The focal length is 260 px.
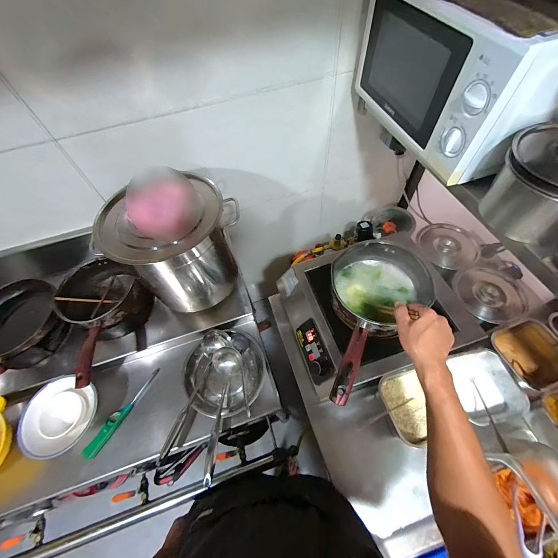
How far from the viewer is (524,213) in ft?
1.639

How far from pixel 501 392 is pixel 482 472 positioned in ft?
1.266

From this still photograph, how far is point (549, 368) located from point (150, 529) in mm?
1586

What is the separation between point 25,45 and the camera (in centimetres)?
59.2

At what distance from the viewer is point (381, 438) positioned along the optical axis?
0.656 meters

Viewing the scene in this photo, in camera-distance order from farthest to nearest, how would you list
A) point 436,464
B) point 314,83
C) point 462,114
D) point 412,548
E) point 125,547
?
point 125,547 > point 314,83 > point 412,548 > point 462,114 > point 436,464

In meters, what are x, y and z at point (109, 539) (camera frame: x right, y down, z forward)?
(-0.679, 1.046, 1.051)

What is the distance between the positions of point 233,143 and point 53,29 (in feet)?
1.630

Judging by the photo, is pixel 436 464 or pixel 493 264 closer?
pixel 436 464

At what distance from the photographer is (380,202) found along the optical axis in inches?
49.63

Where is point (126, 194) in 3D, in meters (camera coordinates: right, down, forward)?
(-0.395, -0.219, 0.679)

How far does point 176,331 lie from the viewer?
0.901m

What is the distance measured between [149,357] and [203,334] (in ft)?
0.593

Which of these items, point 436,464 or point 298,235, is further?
point 298,235

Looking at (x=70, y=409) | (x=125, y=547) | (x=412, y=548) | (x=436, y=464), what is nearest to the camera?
(x=436, y=464)

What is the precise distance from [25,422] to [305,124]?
120.3 centimetres

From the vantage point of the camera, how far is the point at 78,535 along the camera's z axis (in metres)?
0.677

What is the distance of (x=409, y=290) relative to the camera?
0.684 metres

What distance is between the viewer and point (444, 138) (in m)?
0.534

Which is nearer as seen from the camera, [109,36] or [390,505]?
[390,505]

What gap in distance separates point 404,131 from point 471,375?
2.071ft

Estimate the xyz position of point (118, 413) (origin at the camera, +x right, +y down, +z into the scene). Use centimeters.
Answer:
(-46.7, 39.2, 76.2)

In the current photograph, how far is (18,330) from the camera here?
2.970 ft
